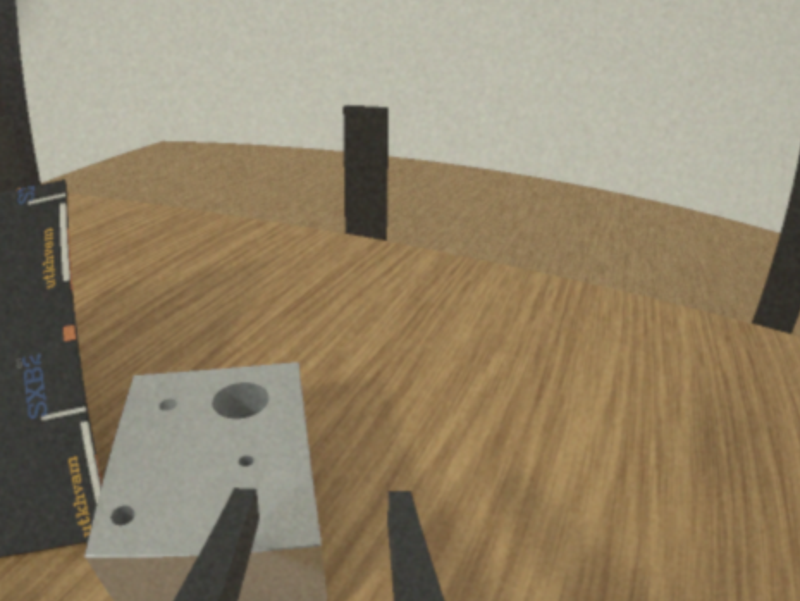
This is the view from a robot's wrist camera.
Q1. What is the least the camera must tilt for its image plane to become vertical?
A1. ~28°

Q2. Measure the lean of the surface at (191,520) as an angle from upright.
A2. ~90°

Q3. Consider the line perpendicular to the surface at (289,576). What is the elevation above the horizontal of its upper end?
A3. ~0°

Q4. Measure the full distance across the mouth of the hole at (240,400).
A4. ~2.4 centimeters

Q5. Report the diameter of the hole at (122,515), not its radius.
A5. ~0.9 centimeters

